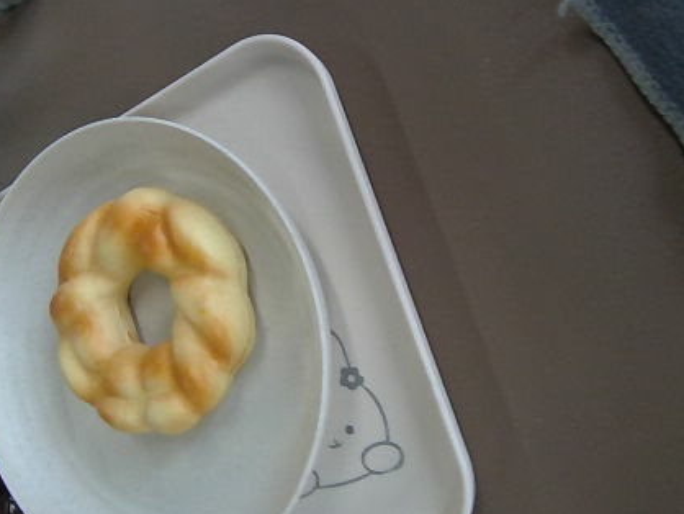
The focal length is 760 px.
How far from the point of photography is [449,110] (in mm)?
295

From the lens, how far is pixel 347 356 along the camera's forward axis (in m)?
0.316

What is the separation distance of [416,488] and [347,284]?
0.280 feet

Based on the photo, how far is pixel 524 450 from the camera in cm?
28.2

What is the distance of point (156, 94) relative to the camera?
37.5 centimetres

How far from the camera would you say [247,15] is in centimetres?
34.6

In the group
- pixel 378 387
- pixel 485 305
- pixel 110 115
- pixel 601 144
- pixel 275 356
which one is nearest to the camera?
pixel 601 144

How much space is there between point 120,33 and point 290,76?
0.380ft

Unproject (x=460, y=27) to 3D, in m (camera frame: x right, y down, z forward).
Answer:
(0.047, -0.091, 0.293)

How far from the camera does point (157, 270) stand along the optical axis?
34.7 centimetres

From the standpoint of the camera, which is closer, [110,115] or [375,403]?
[375,403]

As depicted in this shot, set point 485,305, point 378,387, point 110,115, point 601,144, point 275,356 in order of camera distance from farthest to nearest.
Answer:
point 110,115 → point 275,356 → point 378,387 → point 485,305 → point 601,144

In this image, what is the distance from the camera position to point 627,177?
0.262 metres

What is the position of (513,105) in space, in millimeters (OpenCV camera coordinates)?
(65, -57, 282)

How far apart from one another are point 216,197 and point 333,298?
0.237 ft

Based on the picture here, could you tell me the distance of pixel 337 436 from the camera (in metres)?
0.320

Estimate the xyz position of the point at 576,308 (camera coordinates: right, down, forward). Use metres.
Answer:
(0.085, 0.019, 0.272)

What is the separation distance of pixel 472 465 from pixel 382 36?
175mm

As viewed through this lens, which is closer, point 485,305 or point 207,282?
point 485,305

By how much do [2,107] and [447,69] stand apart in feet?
0.916

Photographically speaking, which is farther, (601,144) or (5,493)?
(5,493)

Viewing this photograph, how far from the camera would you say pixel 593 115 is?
0.268 meters

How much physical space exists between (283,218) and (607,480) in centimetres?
15.8
